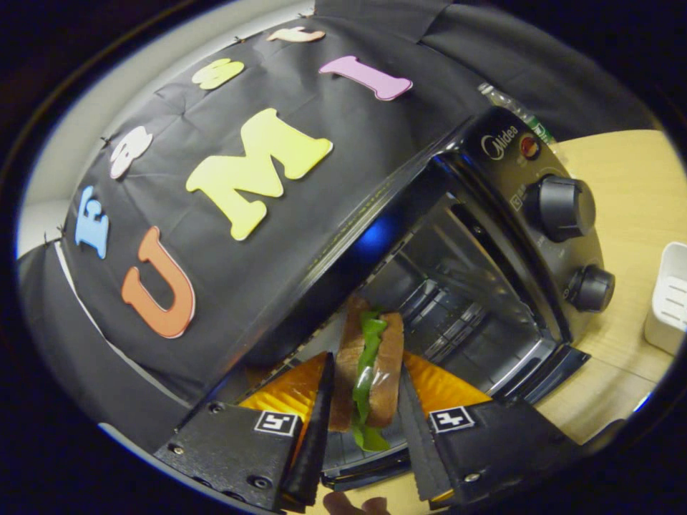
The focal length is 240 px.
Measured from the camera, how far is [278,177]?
52.0cm

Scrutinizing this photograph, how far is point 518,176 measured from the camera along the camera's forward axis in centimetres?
7.0

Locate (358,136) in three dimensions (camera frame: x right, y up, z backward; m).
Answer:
(0.035, 0.357, -0.519)

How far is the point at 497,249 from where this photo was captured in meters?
0.087

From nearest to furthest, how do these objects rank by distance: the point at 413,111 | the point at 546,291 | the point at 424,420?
the point at 424,420
the point at 546,291
the point at 413,111

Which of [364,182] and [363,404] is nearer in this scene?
[363,404]

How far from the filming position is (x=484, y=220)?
81mm

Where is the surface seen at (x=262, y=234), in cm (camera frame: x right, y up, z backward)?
(-19.1, 6.0, -51.6)

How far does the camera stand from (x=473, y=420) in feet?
0.161

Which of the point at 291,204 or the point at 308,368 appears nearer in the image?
the point at 308,368

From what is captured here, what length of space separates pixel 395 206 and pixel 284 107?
653mm

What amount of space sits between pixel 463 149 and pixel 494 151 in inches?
0.61

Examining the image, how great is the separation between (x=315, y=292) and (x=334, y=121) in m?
0.601

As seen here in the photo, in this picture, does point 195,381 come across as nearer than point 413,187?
No

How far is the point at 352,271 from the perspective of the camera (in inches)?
3.44

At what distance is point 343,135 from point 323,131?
0.056 m

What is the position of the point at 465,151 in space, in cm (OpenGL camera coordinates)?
(4.5, 4.6, -6.9)

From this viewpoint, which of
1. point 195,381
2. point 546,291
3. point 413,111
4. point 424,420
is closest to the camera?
point 424,420

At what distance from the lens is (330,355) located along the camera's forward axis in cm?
12.7

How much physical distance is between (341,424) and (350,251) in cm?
9.3

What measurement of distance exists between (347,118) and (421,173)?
0.580 meters

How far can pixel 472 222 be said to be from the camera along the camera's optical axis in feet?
0.284

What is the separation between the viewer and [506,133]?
0.068 meters
